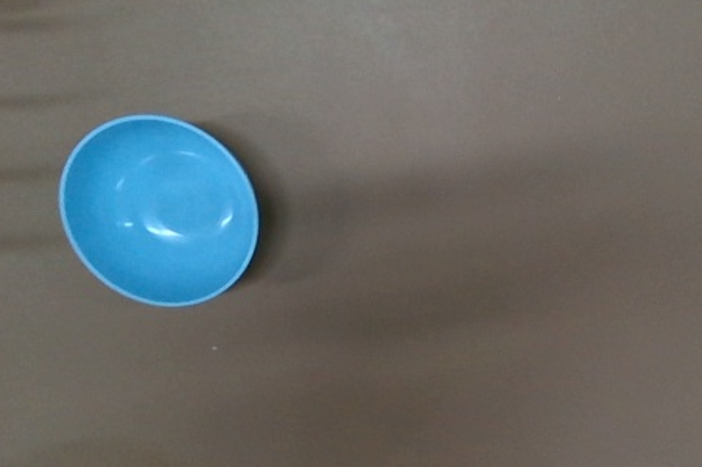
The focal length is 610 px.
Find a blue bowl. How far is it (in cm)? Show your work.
Location: (159, 209)
Endpoints: (95, 274), (223, 146)
Size in pixels = sqrt((223 - 95)**2 + (274 - 146)**2) = 181 px
Real size ~ 13.2 cm
Depth = focal length * real size / size in pixels = 610 * 13.2 / 181 = 44.5 cm
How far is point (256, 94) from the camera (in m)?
0.446
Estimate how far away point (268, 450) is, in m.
0.549
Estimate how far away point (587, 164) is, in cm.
47.4
